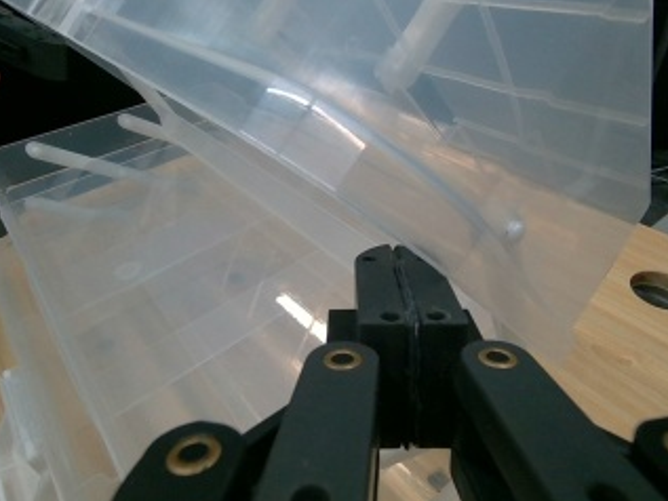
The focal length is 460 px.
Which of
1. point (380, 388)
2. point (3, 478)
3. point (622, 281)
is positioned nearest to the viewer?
point (380, 388)

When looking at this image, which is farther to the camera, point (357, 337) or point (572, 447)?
point (357, 337)

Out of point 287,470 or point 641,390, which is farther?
point 641,390

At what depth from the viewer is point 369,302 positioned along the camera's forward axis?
3.41 inches

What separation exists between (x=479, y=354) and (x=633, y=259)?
425 millimetres

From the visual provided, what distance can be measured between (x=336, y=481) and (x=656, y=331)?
391 millimetres

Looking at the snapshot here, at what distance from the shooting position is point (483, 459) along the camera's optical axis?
6.8cm

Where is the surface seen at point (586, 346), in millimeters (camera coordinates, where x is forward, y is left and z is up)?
(340, -193, -73)

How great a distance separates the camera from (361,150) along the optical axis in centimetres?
10.3

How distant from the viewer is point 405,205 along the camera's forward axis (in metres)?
0.102

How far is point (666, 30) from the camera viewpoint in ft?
5.157

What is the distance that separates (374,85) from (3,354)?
1.351ft

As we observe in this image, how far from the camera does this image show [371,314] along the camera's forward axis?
0.268 ft

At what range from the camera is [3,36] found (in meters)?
0.301

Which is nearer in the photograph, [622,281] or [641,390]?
[641,390]

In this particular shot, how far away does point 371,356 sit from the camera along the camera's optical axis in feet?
0.234

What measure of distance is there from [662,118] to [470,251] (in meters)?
2.126

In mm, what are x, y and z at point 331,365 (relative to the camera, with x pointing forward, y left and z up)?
(70, 0, -18)

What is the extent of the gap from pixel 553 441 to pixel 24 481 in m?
0.268

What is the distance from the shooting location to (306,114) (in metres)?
0.107

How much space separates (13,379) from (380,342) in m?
0.233

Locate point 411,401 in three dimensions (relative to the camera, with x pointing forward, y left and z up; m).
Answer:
(0.081, -0.014, -0.027)

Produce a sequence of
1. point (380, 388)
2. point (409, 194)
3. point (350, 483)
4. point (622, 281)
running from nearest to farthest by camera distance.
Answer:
1. point (350, 483)
2. point (380, 388)
3. point (409, 194)
4. point (622, 281)
